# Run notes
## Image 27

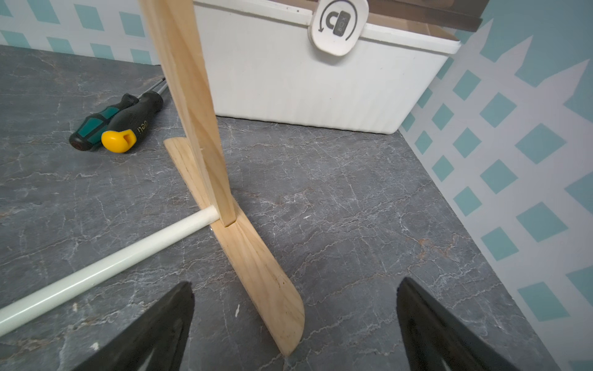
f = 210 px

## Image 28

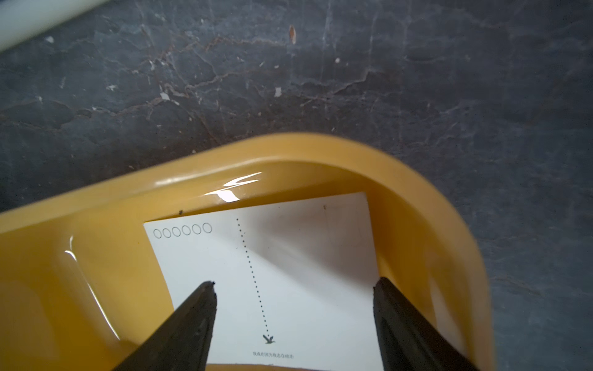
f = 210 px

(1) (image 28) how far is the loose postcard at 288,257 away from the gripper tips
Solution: Distance is 2.9 cm.
